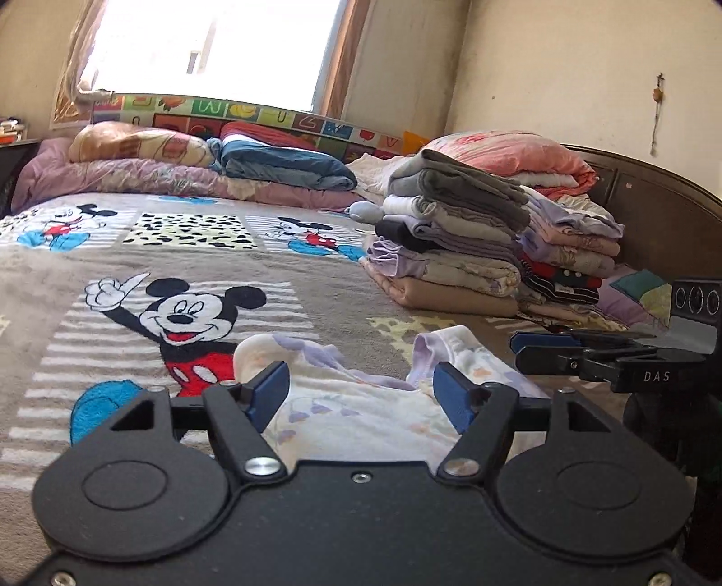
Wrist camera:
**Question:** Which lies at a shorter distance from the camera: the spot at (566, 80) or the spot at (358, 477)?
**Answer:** The spot at (358, 477).

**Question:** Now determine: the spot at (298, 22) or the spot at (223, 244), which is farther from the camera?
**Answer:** The spot at (298, 22).

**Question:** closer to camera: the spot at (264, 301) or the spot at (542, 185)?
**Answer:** The spot at (264, 301).

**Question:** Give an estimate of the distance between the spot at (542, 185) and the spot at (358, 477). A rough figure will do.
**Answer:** 116 centimeters.

